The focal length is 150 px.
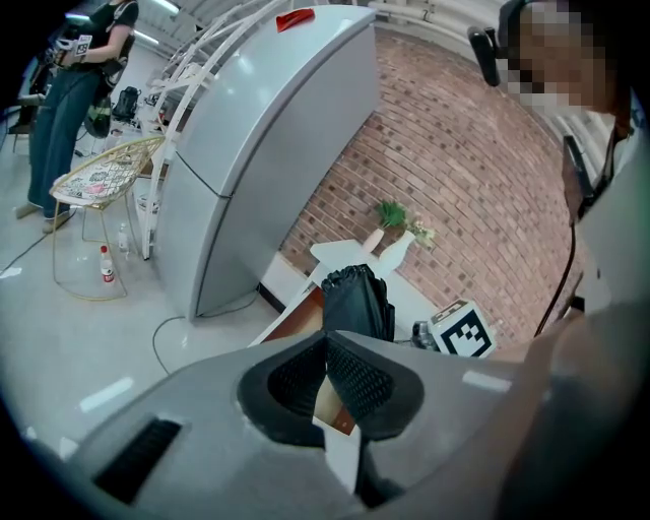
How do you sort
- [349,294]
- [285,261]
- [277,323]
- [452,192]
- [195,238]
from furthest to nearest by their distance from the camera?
[285,261], [452,192], [195,238], [277,323], [349,294]

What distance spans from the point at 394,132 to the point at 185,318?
154.3 centimetres

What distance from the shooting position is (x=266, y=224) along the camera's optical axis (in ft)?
2.281

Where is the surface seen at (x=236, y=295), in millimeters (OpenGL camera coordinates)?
(-553, -256, -884)

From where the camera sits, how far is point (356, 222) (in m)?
0.866

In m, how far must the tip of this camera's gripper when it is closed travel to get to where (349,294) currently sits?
0.105

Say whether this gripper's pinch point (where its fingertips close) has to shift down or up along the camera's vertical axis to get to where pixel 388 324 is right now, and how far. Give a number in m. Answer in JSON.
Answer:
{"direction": "down", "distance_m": 0.043}

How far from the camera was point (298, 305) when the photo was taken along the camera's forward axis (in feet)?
1.239

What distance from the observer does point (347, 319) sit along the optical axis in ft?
0.673

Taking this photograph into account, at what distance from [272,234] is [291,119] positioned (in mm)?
554

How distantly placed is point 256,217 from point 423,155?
940 mm

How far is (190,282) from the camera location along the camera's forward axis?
502 mm

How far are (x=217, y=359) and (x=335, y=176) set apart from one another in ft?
3.184

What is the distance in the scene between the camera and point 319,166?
27.77 inches

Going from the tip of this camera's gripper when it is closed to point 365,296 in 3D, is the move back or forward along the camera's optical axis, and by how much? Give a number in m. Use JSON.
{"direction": "forward", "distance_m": 0.091}

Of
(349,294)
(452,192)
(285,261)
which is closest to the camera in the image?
(349,294)

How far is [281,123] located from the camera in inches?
14.41

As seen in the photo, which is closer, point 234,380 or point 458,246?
point 234,380

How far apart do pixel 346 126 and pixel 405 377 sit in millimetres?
893

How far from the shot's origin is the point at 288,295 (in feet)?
3.391

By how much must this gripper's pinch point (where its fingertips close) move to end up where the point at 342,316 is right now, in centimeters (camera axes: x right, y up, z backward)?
(2.0, -3.5, -10.1)

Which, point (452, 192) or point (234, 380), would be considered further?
point (452, 192)

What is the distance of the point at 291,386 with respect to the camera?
0.069m

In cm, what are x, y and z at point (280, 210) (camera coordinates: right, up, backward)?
(-20.5, 21.4, -71.4)

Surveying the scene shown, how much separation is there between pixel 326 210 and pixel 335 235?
159 mm

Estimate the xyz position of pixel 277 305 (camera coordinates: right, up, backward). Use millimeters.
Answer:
(-326, -362, -1048)

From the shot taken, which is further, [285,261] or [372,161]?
[285,261]
